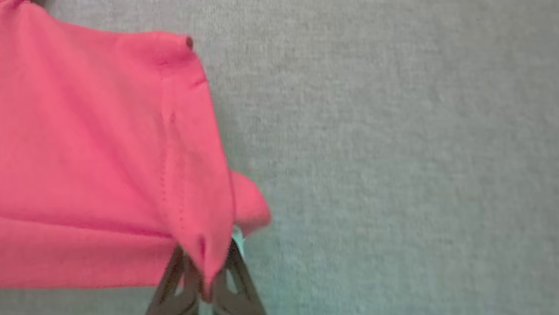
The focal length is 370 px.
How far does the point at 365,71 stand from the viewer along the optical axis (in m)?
0.212

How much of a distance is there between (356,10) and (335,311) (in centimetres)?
16.1

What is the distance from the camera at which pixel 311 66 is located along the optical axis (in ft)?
0.687

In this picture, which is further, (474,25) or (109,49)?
(474,25)

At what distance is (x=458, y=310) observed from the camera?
0.166m

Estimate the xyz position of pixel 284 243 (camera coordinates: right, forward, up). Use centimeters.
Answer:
(0.2, 16.9, -3.9)

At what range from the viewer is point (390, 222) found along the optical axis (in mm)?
179

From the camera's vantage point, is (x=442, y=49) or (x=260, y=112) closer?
(x=260, y=112)

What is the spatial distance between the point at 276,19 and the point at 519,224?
0.156 metres

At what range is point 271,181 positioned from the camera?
18.0 cm

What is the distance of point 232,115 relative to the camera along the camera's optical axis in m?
0.191

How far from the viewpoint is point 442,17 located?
0.764 feet

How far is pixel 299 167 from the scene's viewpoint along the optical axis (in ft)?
0.605

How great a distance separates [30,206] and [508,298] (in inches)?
8.19

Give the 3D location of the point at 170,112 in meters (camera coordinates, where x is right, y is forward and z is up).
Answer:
(-0.048, 0.163, 0.020)

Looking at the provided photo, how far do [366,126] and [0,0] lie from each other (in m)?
0.210

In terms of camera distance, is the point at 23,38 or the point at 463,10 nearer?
the point at 23,38

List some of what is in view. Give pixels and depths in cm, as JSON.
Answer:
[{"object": "red cloth", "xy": [20, 165], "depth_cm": 15.0}]
